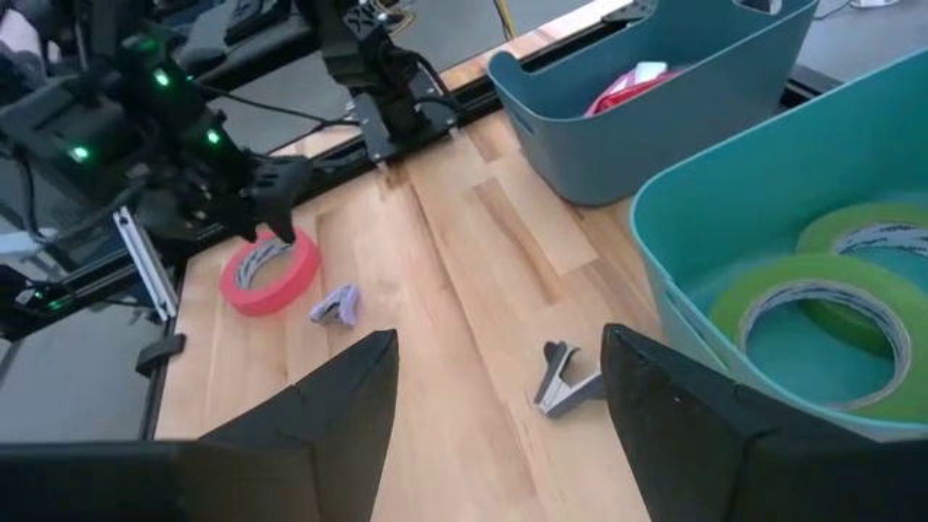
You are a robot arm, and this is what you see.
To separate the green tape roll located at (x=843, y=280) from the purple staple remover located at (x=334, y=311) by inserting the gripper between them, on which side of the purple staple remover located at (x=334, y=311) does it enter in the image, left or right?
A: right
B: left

A

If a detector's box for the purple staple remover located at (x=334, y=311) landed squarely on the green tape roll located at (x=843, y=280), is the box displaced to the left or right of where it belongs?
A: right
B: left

A

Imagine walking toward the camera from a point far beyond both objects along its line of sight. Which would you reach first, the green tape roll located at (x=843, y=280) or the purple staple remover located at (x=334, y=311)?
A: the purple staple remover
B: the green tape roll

A

